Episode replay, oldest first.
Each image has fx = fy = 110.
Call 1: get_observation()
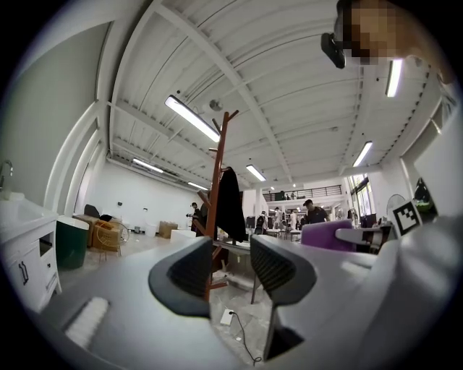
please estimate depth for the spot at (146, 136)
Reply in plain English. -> The picture puts the spot at (146, 136) at a depth of 230 cm.
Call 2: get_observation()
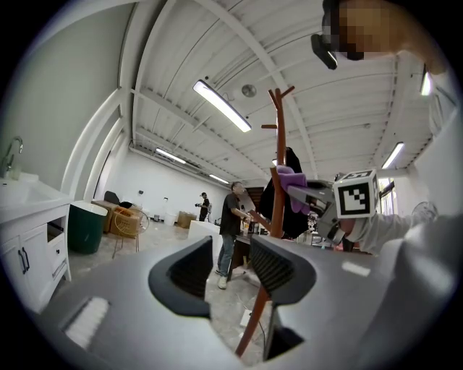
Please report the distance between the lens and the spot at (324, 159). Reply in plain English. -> Along the camera's viewing axis, the spot at (324, 159) is 257 cm out.
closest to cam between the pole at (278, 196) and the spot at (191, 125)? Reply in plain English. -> Of the pole at (278, 196) and the spot at (191, 125), the one in front from the camera's view is the pole at (278, 196).
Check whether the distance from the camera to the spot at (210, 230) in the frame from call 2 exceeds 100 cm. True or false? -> True
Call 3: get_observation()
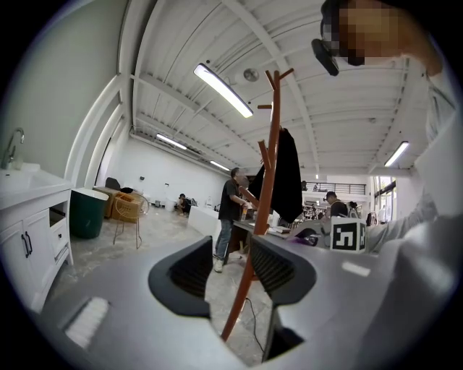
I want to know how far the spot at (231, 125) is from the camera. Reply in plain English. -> From where the picture was taken, the spot at (231, 125) is about 256 cm away.
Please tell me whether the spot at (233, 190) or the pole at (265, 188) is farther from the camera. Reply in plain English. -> Looking at the spot at (233, 190) and the pole at (265, 188), the one further back is the spot at (233, 190).
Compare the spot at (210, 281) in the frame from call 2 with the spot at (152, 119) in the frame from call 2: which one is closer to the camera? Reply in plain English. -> Comparing the spot at (210, 281) in the frame from call 2 and the spot at (152, 119) in the frame from call 2, the smaller distance from the camera belongs to the spot at (210, 281) in the frame from call 2.
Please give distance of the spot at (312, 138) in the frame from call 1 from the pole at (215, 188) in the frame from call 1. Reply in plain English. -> In the real scene, the spot at (312, 138) in the frame from call 1 and the pole at (215, 188) in the frame from call 1 are separated by 267 cm, point to point.
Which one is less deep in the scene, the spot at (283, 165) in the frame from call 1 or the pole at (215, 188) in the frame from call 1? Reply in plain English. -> Out of the spot at (283, 165) in the frame from call 1 and the pole at (215, 188) in the frame from call 1, closest to the camera is the pole at (215, 188) in the frame from call 1.
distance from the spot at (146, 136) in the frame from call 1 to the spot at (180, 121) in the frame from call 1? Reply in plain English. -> The 3D distance between the spot at (146, 136) in the frame from call 1 and the spot at (180, 121) in the frame from call 1 comes to 125 cm.
